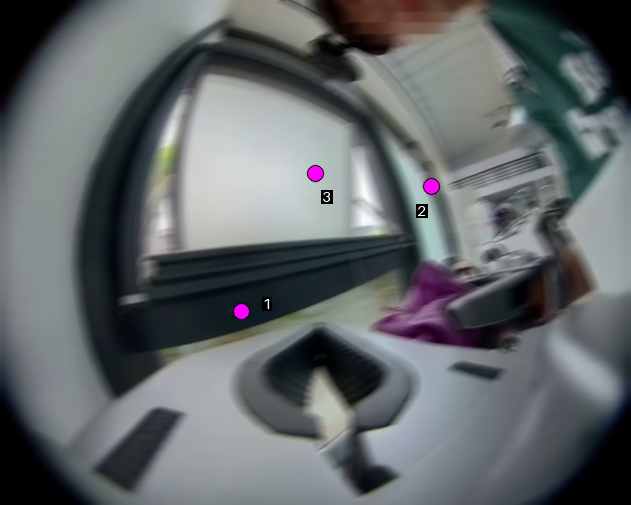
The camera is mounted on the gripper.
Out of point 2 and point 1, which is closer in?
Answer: Point 1.
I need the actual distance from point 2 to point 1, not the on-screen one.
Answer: Around 2446 mm.
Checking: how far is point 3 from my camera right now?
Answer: Around 561 mm.
